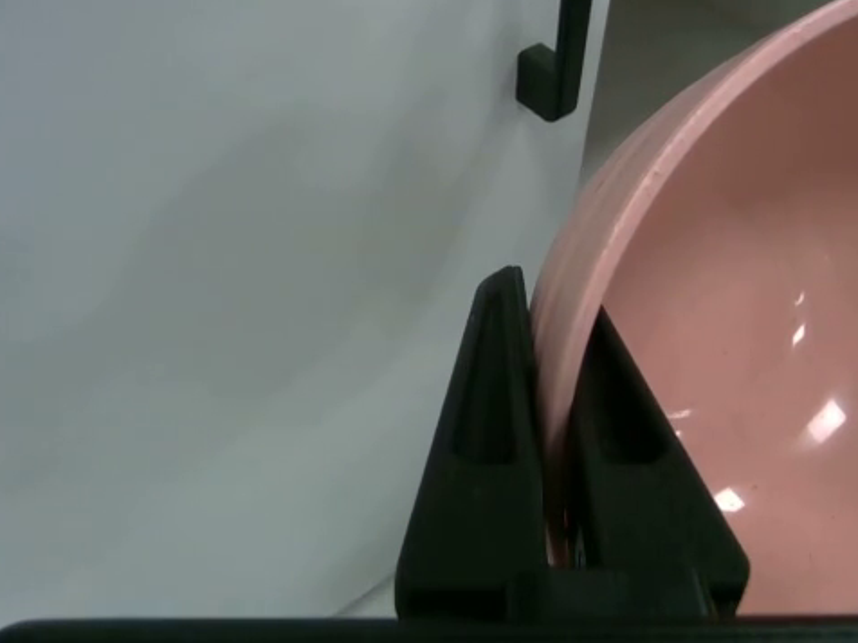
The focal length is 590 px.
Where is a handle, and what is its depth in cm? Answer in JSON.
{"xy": [550, 69], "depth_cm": 21.3}
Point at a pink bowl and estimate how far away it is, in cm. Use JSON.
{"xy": [813, 240], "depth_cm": 15.6}
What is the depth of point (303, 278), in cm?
23.1
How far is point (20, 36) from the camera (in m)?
0.128
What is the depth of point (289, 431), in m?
0.297
